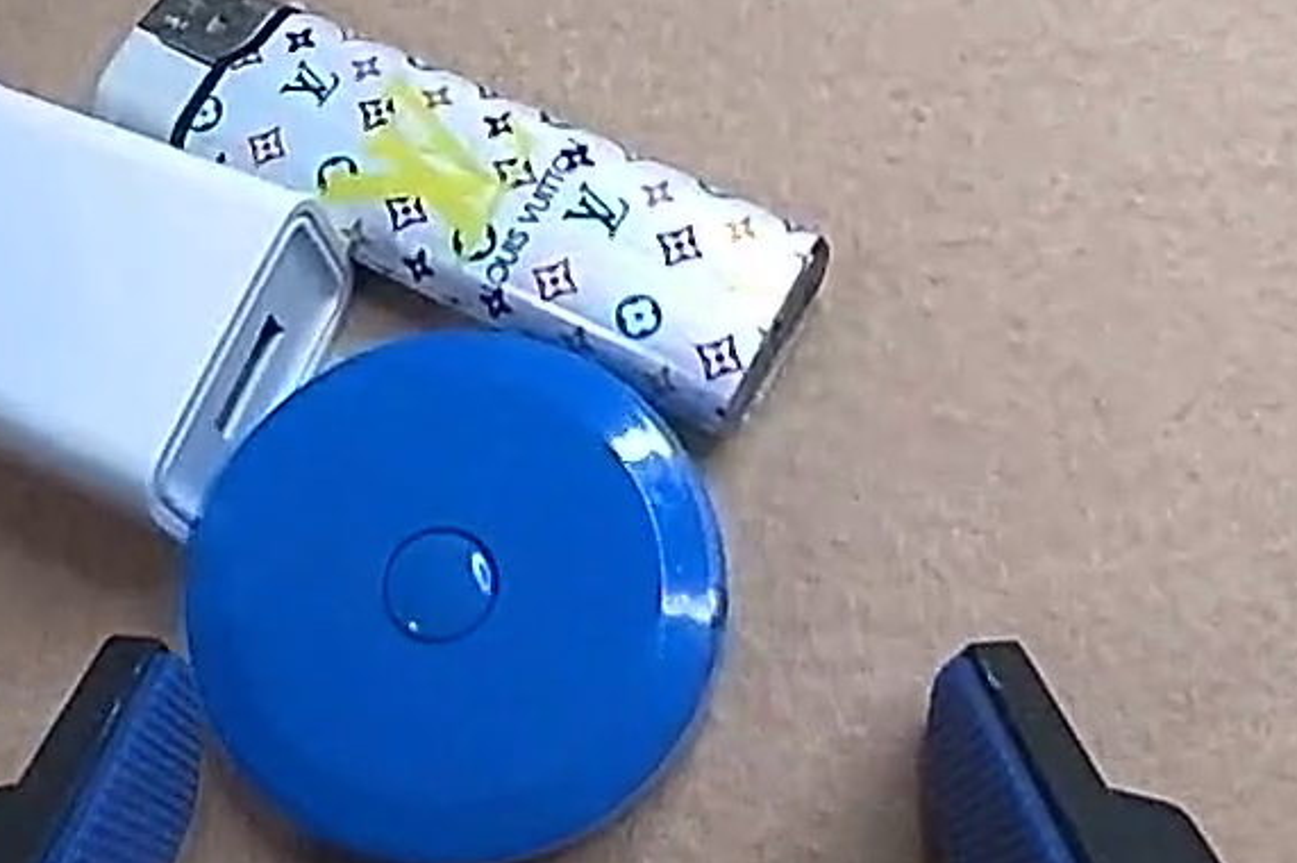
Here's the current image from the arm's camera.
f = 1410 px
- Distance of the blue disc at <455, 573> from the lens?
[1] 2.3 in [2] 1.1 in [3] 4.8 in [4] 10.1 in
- [3]
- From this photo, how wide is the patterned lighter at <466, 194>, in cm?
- 2.3 cm
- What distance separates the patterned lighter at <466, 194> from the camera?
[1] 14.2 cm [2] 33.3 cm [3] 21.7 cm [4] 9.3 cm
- [1]
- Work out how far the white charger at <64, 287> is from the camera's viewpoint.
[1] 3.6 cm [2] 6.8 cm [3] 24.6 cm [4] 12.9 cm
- [4]
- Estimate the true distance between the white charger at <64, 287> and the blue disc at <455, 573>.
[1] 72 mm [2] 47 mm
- [2]
